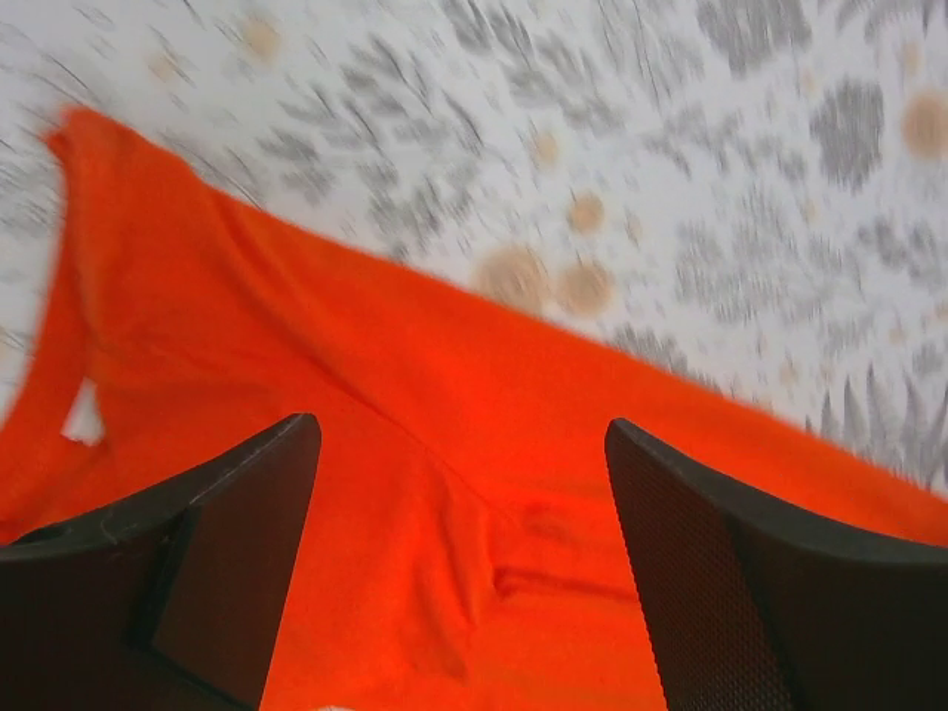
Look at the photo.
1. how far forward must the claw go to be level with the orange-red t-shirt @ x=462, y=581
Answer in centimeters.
About 1.8 centimeters, forward only.
